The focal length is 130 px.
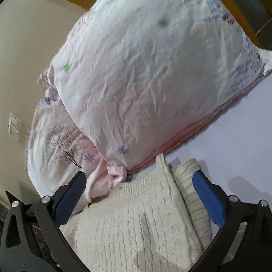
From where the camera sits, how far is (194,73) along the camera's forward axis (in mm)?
152

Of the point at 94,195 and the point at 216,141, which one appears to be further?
the point at 94,195

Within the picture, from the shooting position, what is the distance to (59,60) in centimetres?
20.9

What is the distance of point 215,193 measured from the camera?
0.221 feet

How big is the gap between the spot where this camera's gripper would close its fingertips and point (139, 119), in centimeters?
9.4

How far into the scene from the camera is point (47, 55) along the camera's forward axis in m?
0.279

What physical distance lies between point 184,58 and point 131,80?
0.081 metres

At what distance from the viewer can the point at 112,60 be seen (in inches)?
6.27

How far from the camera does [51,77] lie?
0.277 meters

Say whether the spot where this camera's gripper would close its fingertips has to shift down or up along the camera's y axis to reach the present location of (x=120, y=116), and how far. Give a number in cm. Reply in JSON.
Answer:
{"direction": "up", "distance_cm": 6.9}

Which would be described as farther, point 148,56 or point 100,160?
point 100,160

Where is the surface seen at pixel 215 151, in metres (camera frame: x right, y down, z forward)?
(0.117, 0.022, 0.162)

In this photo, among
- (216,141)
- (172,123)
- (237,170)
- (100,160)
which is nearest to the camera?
(237,170)

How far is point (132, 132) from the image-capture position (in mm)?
214

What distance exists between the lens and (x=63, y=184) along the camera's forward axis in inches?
12.95

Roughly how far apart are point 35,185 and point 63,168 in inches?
11.90

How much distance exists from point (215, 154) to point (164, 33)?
185mm

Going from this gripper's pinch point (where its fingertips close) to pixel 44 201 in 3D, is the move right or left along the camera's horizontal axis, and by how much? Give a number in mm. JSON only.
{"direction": "left", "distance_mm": 66}

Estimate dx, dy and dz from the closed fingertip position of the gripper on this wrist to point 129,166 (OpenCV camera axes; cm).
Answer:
(-1.9, 3.0, 14.6)

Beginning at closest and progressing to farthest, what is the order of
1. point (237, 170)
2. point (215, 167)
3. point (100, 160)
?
point (237, 170) → point (215, 167) → point (100, 160)

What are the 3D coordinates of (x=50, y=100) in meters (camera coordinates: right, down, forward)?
(-0.254, -0.106, 0.312)

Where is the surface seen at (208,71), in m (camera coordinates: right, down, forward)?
(0.105, -0.094, 0.148)

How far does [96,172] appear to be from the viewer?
0.309 m

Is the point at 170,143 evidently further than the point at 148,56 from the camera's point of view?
Yes

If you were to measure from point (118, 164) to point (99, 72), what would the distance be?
0.188 metres

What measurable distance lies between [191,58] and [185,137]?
0.138 meters

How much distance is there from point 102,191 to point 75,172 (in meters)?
0.091
